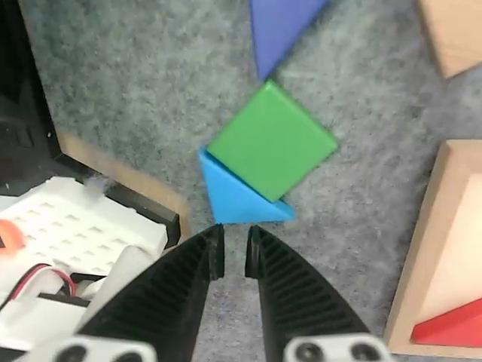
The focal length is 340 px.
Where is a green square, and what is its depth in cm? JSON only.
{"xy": [273, 142], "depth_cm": 12.7}
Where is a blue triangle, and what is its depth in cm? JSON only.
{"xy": [236, 204], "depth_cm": 14.2}
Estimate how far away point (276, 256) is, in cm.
10.8
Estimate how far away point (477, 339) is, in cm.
17.2
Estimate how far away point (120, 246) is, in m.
0.150
